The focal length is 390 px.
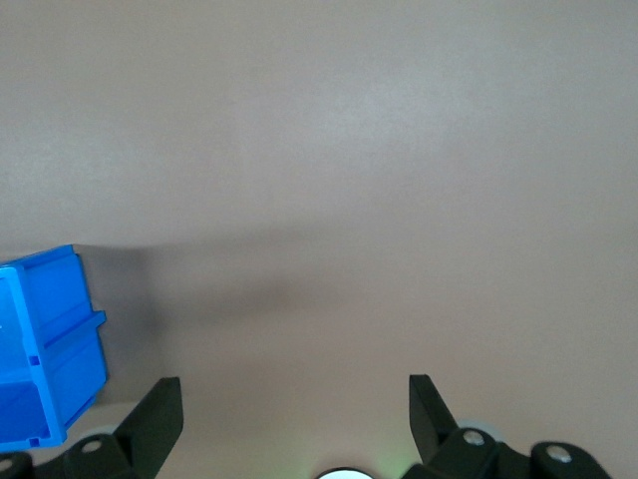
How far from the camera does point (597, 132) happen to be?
0.566m

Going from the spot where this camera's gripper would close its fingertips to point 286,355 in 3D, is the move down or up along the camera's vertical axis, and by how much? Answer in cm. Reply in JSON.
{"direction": "down", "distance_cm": 13.2}

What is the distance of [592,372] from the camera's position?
2.103 ft

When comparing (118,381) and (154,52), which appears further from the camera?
(118,381)

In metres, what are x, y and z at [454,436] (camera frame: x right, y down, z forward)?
(0.037, 0.054, 0.105)

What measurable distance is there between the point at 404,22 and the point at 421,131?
152 millimetres

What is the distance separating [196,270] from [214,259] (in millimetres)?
35

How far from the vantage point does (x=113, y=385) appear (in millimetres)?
662

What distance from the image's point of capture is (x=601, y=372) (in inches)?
25.22

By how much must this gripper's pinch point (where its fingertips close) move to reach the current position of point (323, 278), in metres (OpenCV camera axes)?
(0.014, 0.001, 0.454)

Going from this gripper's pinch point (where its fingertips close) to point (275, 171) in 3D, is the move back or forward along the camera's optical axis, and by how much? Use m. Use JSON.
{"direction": "forward", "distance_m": 0.422}

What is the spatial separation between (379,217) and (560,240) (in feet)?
0.942

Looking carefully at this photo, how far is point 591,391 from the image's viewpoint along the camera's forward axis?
0.648m

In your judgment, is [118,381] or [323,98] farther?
[118,381]

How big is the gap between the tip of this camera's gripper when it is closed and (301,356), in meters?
0.500

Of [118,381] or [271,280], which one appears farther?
[118,381]

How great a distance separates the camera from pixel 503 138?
0.570 meters

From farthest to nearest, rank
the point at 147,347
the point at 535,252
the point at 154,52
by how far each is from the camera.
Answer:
the point at 147,347 > the point at 535,252 > the point at 154,52

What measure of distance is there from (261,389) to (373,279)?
27.0 cm

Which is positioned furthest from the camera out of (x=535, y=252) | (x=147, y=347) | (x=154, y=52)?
(x=147, y=347)

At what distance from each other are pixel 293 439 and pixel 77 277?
0.451 m

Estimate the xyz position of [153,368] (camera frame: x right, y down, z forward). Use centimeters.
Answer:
(-28.7, 21.8, 65.4)

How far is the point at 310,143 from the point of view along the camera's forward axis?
0.577m

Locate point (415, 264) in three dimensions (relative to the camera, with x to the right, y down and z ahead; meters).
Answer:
(0.148, 0.038, 0.610)

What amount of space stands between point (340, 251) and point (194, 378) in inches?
13.08

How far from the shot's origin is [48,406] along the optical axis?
495 mm

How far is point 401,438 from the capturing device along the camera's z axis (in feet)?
2.204
